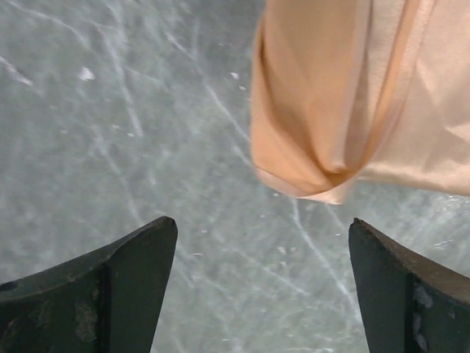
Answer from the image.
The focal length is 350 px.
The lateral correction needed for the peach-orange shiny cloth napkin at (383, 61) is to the right.
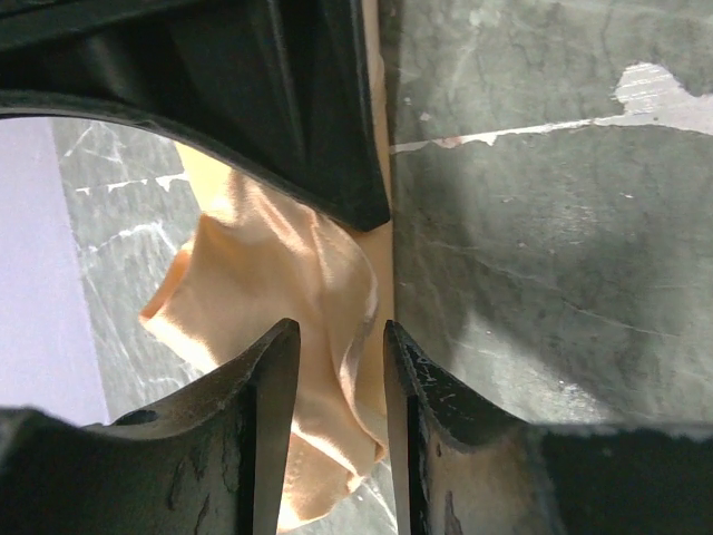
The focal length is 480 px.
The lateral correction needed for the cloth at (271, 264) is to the left.
